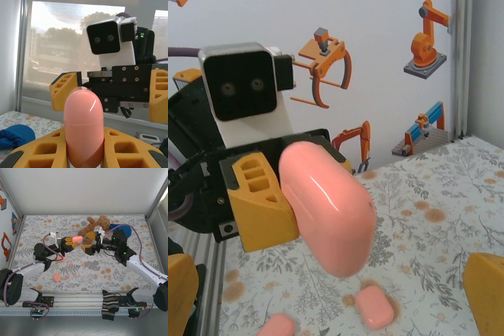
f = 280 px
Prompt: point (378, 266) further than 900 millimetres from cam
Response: nope

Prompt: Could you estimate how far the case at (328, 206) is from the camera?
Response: Looks like 98 millimetres.

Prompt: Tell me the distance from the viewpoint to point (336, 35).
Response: 644 millimetres or so.

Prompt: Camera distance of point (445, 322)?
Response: Its depth is about 376 millimetres.

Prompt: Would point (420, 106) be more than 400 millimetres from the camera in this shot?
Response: yep

